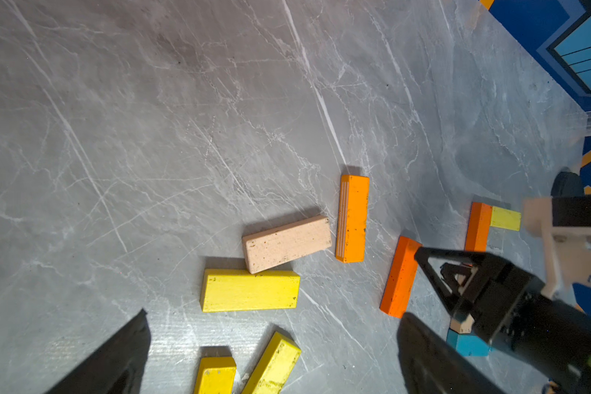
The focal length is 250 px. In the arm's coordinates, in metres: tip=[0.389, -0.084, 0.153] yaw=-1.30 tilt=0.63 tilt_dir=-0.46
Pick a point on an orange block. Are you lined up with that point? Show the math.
Orange block: at (401, 277)
Spot straight below the gripper: (207, 246)
Gap right in the picture ~ 0.226 m
Gap up in the picture ~ -0.057 m
Picture right, in the arm's axes = (cos(yaw), sin(yaw)) = (cos(-1.30), sin(-1.30)) = (0.267, -0.964)
Picture up, in the arm's axes = (-sin(yaw), cos(yaw)) = (0.964, 0.267)
Move = gap right * picture right + gap up * picture up = 0.226 * (0.267, -0.964) + (-0.057) * (0.964, 0.267) = (0.005, -0.233) m
New position = tip + move = (0.389, -0.084) + (0.005, -0.233) = (0.394, -0.317) m
Length of the move = sqrt(0.005**2 + (-0.233)**2) = 0.233 m
Lined up (within 0.02 m)? 0.233 >= 0.02, so no
